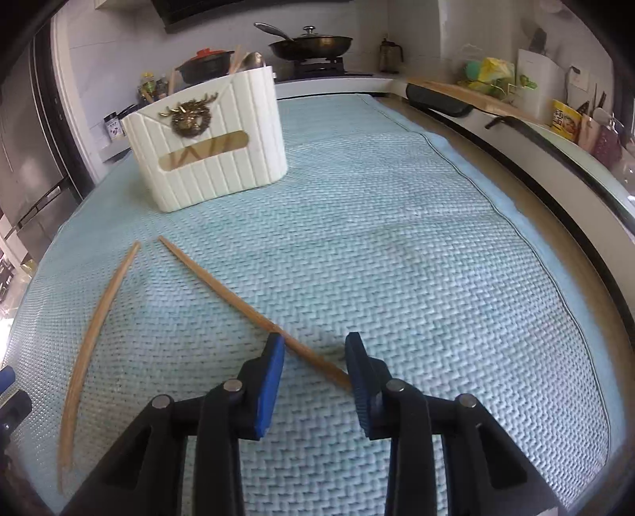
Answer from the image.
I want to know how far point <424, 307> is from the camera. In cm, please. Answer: 13.8cm.
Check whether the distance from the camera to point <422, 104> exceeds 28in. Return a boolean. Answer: False
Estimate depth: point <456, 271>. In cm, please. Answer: 15.1cm.
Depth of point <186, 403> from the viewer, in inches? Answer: 2.7in.
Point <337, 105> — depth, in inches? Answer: 19.1in.
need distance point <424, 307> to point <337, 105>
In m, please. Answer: 0.552m.
